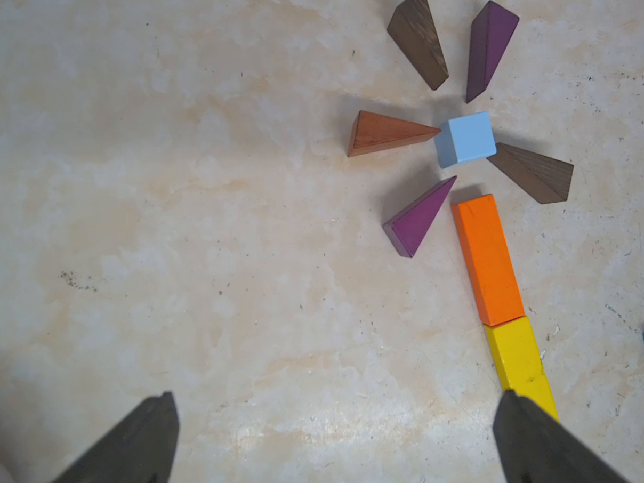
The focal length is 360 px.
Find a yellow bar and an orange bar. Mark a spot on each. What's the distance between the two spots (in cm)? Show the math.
Yellow bar: pixel (511, 338), depth ≈ 26.3 cm
Orange bar: pixel (479, 227), depth ≈ 26.4 cm
Difference across the image ≈ 7.9 cm
Depth difference = 26.4 − 26.3 = 0.1 cm
Total distance = √(difference across the image² + depth difference²) = √(7.9² + 0.1²) = 7.9 cm
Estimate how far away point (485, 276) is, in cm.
26.3
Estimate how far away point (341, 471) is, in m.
0.259
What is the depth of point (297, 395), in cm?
25.9
